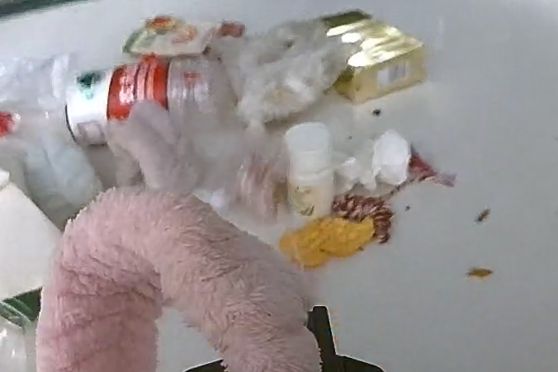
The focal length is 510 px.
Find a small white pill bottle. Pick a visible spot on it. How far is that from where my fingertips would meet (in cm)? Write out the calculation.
Where the fingertips would meet: pixel (280, 331), depth: about 13.1 cm
Small white pill bottle: pixel (309, 167), depth: about 31.2 cm
Forward = object depth - fingertip depth = 31.2 - 13.1 = 18.1 cm
Right of the fingertips: about 1.7 cm
Down from the fingertips: about -5.4 cm
Total distance = sqrt(forward^2 + right^2 + down^2) = sqrt(18.1^2 + 1.7^2 + (-5.4)^2) = 19.0 cm
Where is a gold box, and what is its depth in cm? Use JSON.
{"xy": [381, 58], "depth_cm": 41.7}
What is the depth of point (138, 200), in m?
0.107
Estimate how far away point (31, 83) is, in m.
0.377
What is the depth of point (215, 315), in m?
0.092
